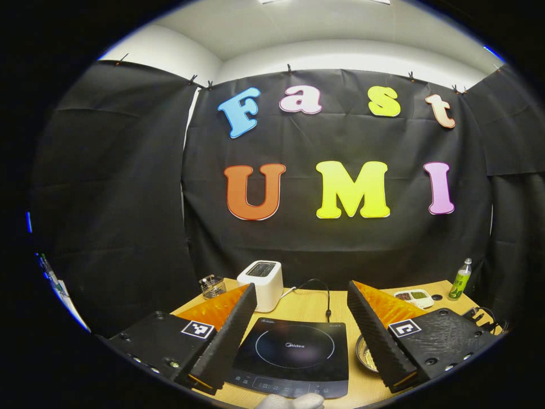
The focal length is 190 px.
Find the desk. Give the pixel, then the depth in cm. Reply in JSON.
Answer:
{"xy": [306, 304], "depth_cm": 57.0}

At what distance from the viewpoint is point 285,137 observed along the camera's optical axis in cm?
79.9

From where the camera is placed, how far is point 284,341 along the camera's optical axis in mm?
332

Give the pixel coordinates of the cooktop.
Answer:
(295,352)

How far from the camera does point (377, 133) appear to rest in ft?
2.283

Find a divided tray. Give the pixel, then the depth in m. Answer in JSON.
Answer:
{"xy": [413, 296], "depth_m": 0.432}

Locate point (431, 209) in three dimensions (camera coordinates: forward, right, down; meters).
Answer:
(0.597, 0.724, 0.022)

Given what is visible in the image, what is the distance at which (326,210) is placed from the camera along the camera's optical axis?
2.467ft

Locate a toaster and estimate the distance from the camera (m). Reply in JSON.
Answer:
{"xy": [261, 277], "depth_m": 0.546}

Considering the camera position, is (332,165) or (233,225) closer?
(332,165)

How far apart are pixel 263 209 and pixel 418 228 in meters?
0.729

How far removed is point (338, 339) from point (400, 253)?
55.6 cm

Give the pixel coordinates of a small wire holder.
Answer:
(211, 286)

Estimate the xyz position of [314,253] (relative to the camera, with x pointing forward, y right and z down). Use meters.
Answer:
(0.751, 0.180, 0.245)

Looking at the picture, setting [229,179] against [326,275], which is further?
[229,179]

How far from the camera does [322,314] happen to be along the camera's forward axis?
0.490 metres

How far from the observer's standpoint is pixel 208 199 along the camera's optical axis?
87.2cm

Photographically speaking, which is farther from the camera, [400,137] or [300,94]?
[300,94]

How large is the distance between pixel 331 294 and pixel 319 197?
0.470 metres

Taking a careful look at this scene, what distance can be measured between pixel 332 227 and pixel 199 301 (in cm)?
65.9

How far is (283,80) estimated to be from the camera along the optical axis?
2.628 feet

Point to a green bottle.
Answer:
(460, 281)

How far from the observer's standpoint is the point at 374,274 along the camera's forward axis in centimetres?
67.5
